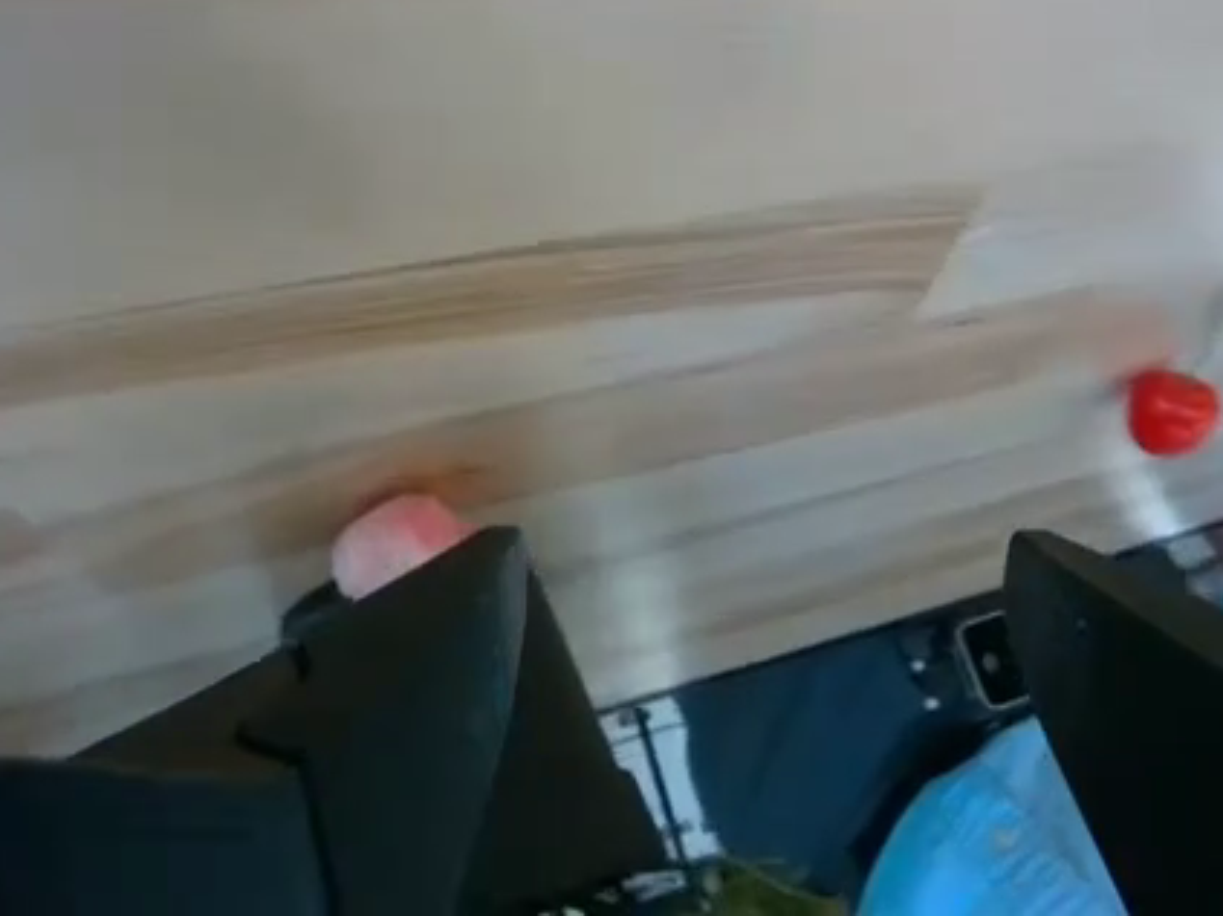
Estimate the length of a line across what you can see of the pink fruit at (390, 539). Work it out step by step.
Real size ≈ 2.9 cm
Edge pixels: (332, 572), (449, 507)
Apparent size = √((449 - 332)² + (572 - 507)²) = 134 px
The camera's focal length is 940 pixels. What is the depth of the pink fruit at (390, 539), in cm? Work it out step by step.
Distance from the camera = focal length × real size / apparent size = 940 × 2.9 / 134 = 20.3 cm
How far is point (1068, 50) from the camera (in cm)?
17.5
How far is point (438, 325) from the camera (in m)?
0.175
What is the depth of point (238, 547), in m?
0.210
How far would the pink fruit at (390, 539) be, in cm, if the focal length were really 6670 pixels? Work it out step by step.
Distance from the camera = focal length × real size / apparent size = 6670 × 2.9 / 134 = 144.4 cm
